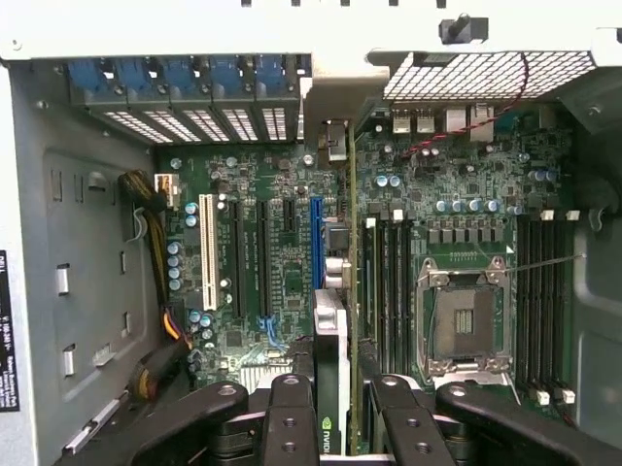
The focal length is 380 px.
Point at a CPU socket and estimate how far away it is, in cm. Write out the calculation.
Position in the image: (466, 325)
Edges: (464, 269), (464, 370)
Size in pixels = 370 - 269 = 101 px
True size ~ 8.1 cm
Depth = focal length * true size / size in pixels = 380 * 8.1 / 101 = 30.5 cm
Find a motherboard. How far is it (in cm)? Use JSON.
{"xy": [283, 185], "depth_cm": 29.3}
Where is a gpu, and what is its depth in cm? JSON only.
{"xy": [330, 335], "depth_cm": 12.9}
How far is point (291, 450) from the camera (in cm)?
7.3
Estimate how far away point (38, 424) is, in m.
0.153
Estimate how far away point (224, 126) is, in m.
0.232
